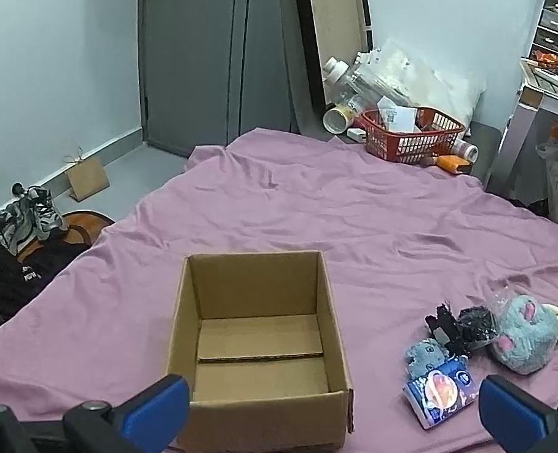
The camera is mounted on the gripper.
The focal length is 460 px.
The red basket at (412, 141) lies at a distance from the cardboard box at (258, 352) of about 57 centimeters.
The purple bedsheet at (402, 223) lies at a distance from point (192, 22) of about 124 centimeters.
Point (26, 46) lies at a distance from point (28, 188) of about 48 centimeters.
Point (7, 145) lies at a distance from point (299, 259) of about 129 centimeters.
